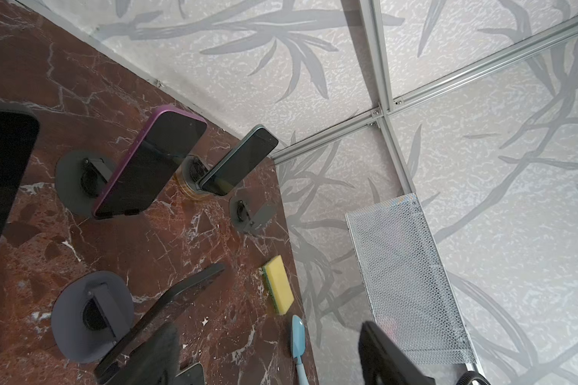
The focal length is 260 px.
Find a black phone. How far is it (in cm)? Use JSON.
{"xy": [259, 142], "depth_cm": 42.5}
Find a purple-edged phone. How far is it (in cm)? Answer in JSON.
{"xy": [170, 135], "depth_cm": 26.6}
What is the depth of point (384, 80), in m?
0.611
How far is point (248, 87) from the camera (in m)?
0.596
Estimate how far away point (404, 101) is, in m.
0.742
